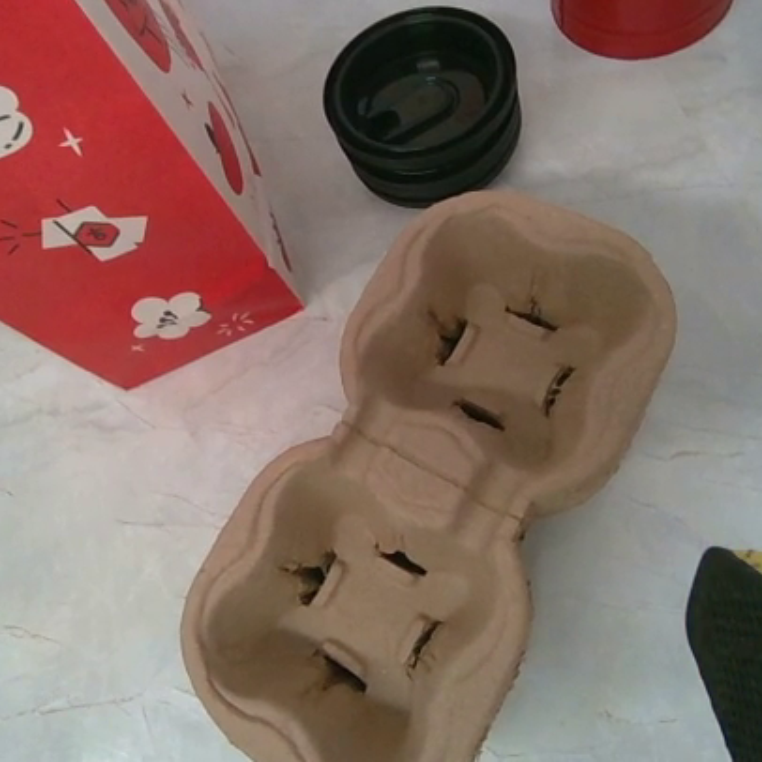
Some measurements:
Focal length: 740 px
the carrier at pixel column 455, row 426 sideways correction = right by 4.6 cm
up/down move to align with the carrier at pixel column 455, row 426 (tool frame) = down by 7.4 cm
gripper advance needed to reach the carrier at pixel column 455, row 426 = 14.2 cm
